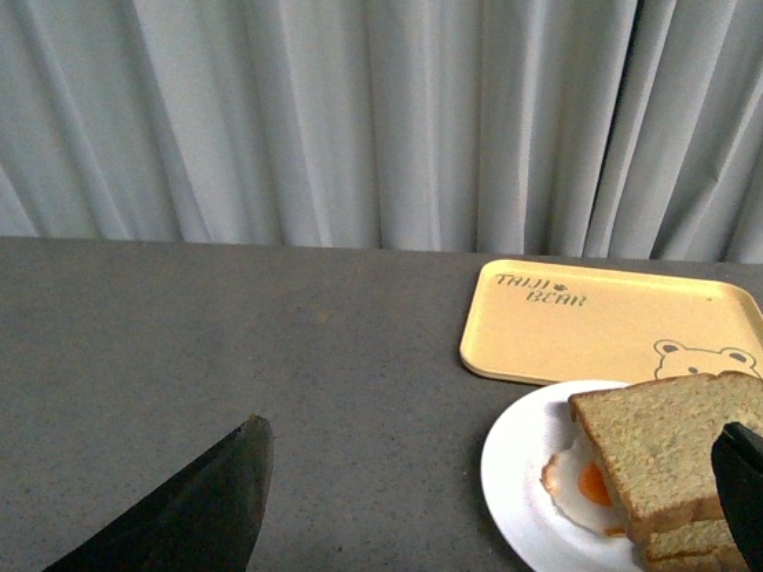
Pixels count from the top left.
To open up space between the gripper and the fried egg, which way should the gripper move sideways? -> Left.
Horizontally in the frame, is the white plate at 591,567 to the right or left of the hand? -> Right.
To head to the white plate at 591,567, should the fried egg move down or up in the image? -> Down.
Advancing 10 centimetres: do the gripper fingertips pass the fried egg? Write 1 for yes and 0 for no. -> 0
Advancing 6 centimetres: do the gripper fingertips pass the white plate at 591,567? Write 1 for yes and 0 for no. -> 0
